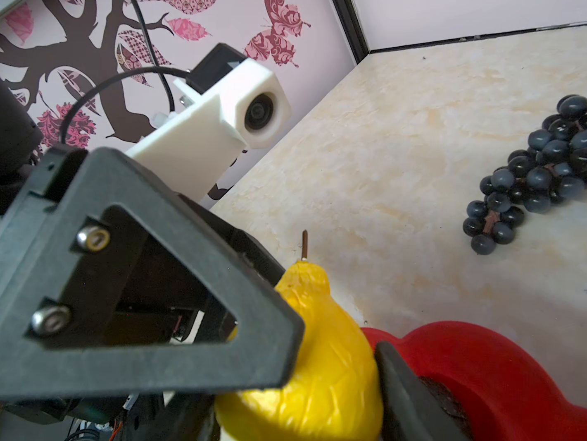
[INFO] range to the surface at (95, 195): 8 centimetres
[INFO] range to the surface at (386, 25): 63 centimetres
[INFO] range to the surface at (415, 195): 34 centimetres
